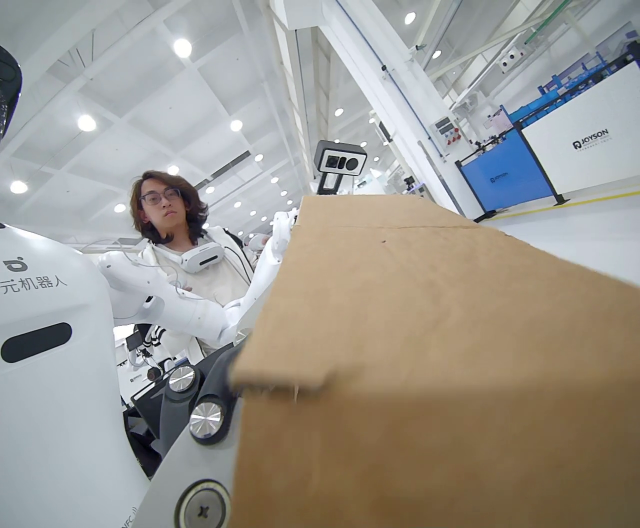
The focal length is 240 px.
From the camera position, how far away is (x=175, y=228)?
2.698 ft

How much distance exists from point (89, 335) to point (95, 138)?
4036mm

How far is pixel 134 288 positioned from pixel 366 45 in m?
3.92

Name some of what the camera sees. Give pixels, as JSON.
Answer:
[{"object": "cardboard panel", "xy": [450, 350]}]

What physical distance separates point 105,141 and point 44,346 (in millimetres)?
4120

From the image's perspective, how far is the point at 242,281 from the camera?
835 mm

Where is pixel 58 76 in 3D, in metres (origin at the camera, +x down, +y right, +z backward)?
(-1.918, -2.474, -2.234)

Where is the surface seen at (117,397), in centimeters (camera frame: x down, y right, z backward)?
(18.0, -24.5, -31.7)

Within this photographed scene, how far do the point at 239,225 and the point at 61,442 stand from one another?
5.61 metres

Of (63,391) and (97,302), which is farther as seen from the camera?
(97,302)

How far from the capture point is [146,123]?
325.1 centimetres

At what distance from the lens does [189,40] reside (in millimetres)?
2675

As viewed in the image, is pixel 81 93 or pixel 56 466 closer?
pixel 56 466

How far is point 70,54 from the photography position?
214.7cm

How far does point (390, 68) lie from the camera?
9.862 ft

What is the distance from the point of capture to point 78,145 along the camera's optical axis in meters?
2.97

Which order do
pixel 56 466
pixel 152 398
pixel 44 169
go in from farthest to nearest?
pixel 44 169
pixel 152 398
pixel 56 466

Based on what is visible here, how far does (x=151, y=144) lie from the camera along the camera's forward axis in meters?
3.57
